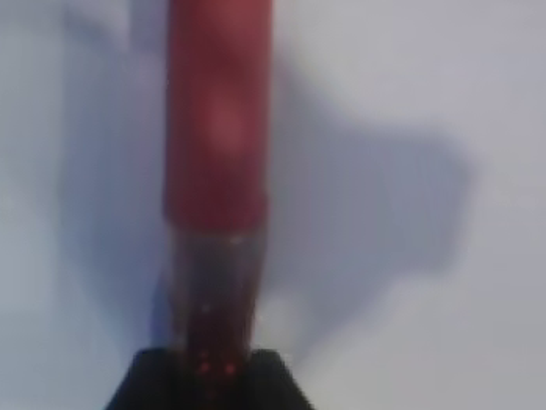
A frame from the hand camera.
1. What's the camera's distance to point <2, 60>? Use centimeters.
10.4
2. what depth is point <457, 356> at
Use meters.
0.141
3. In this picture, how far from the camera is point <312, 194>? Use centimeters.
12.2
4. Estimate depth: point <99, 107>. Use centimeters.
10.9
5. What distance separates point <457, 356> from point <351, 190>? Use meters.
0.040
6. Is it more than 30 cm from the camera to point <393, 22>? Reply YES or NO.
NO
